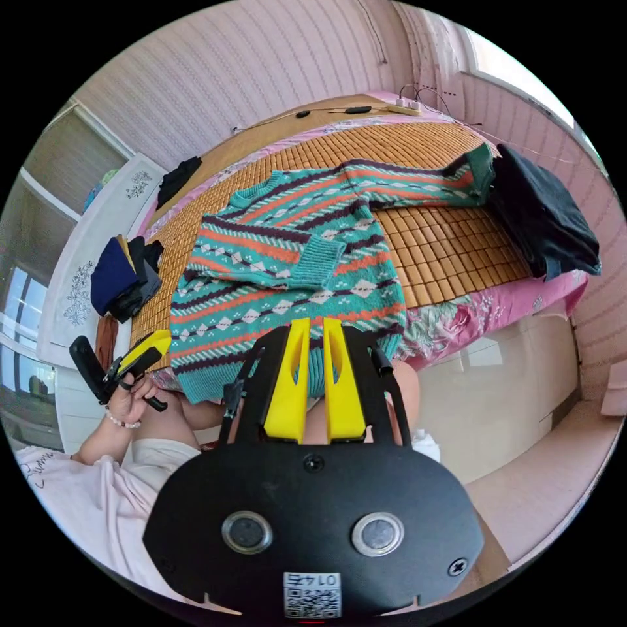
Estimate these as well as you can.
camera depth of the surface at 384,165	366mm.
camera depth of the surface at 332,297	317mm.
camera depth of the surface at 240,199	496mm.
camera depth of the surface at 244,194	498mm.
